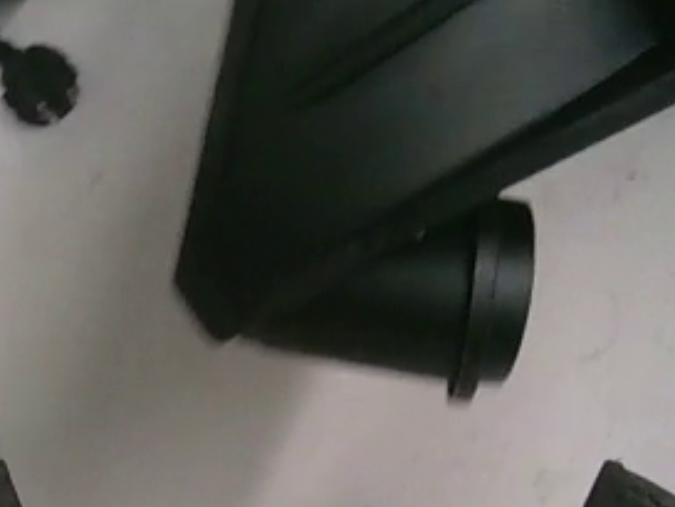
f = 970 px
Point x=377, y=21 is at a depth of 13.0 centimetres.
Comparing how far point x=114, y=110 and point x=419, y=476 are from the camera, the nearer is point x=419, y=476.
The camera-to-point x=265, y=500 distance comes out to 28.0 centimetres.
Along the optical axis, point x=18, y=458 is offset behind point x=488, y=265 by 16.2 centimetres.
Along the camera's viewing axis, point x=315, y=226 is 13.7 centimetres out.
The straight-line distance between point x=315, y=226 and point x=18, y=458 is 21.0 centimetres.
